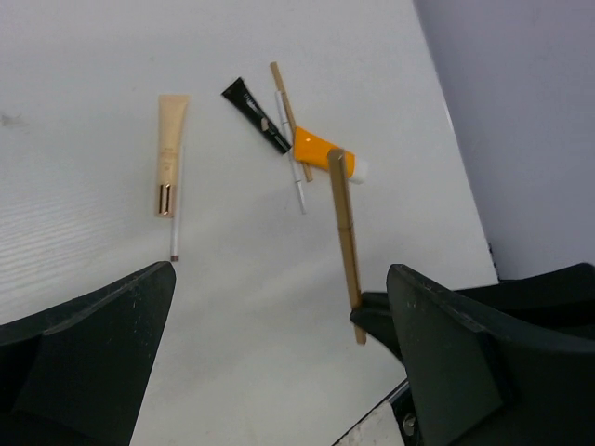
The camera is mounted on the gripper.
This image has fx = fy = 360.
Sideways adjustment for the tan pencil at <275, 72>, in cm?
That's 1.9 centimetres left.

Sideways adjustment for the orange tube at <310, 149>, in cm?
That's 2.5 centimetres right.

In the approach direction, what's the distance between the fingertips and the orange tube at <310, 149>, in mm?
I'd say 274 millimetres.

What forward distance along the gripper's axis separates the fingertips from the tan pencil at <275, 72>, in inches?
Around 13.7 inches forward.

